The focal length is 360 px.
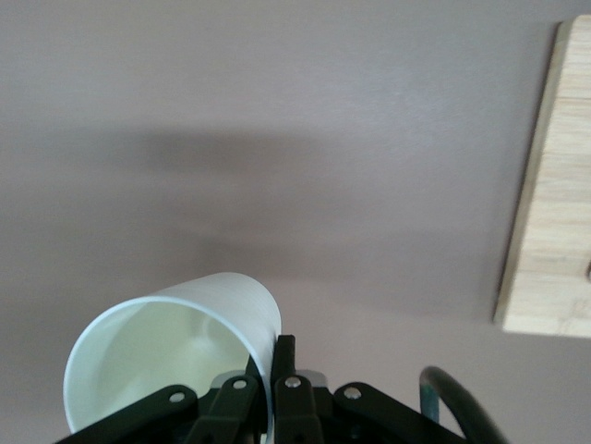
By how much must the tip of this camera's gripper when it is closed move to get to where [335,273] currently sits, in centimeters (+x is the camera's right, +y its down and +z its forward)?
(4.3, -1.8, 13.8)

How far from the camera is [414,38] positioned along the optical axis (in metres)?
0.26

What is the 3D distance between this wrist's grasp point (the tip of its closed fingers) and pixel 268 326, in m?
0.01

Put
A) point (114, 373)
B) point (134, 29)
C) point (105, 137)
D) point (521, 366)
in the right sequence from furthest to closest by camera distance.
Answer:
1. point (521, 366)
2. point (105, 137)
3. point (134, 29)
4. point (114, 373)

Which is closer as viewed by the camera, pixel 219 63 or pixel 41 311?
pixel 219 63

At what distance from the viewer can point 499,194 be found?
28.1 cm

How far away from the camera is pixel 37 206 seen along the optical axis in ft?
0.97

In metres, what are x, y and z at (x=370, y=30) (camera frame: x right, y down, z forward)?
(0.052, -0.139, 0.255)

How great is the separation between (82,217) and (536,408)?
440 millimetres

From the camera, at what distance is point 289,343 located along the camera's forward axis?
5.94 inches

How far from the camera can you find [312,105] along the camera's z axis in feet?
0.88

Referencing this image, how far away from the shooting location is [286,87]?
0.875 feet

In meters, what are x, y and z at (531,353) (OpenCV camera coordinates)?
(0.208, 0.116, 0.315)

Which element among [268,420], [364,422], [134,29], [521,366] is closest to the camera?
[364,422]

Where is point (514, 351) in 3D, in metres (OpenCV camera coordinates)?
(0.193, 0.113, 0.315)

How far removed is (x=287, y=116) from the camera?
272 millimetres

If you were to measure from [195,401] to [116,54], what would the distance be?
260mm

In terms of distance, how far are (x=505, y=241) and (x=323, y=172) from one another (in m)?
0.16

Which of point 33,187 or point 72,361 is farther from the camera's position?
point 33,187

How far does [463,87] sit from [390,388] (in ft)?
0.87

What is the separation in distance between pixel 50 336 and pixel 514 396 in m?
0.43

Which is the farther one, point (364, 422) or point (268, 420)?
point (268, 420)

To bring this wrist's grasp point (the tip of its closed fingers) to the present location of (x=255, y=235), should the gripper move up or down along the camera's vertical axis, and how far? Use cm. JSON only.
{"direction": "up", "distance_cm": 5.0}

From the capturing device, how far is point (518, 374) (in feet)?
1.05

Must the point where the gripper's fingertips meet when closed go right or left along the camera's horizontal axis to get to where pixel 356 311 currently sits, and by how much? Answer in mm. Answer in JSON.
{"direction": "right", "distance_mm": 62}

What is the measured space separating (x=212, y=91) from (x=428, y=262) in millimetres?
220

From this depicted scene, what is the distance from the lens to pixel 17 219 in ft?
0.98
